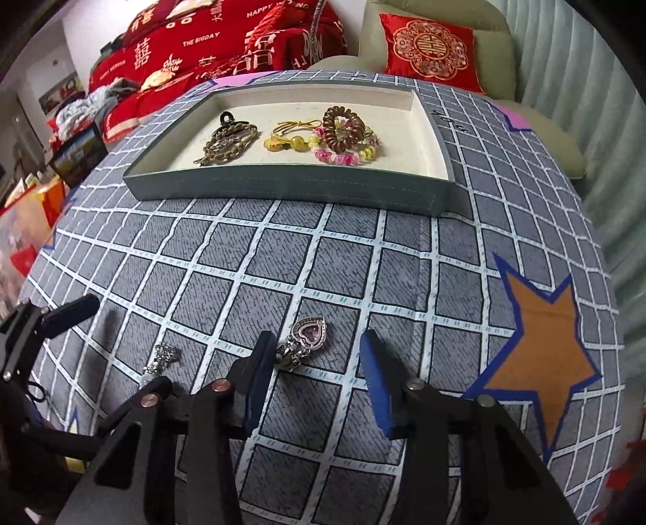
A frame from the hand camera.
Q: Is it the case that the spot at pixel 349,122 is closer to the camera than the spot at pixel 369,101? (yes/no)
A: Yes
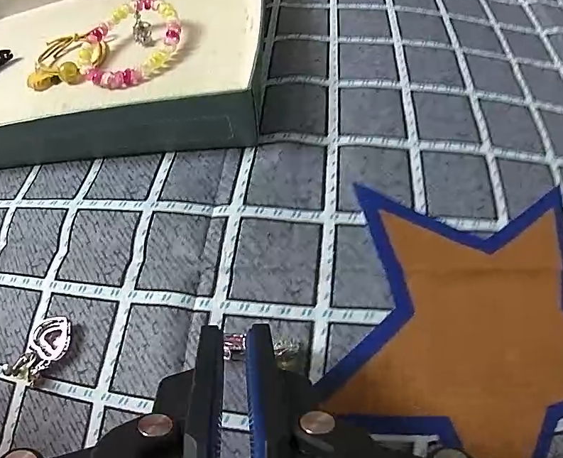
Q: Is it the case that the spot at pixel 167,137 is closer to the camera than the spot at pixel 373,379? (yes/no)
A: No
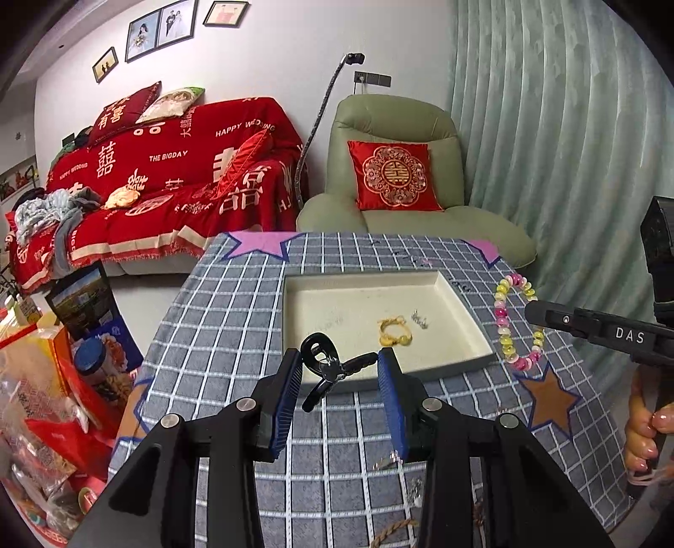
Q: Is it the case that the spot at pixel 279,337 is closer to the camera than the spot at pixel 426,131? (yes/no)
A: Yes
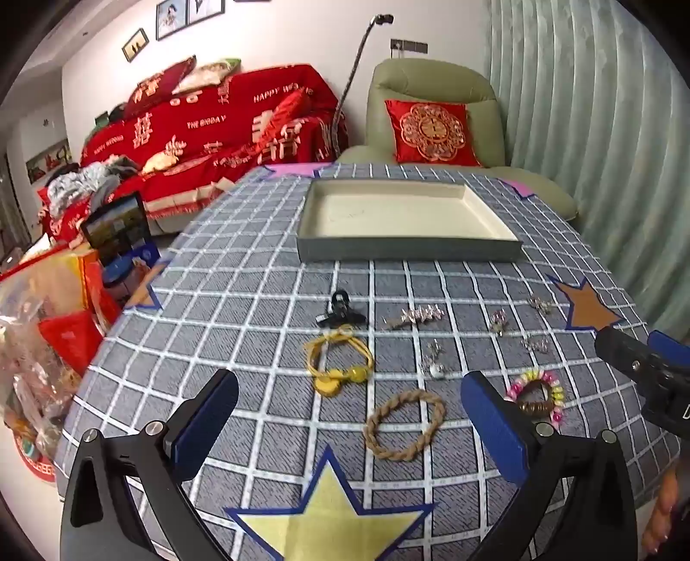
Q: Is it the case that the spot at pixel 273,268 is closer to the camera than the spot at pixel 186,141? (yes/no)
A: Yes
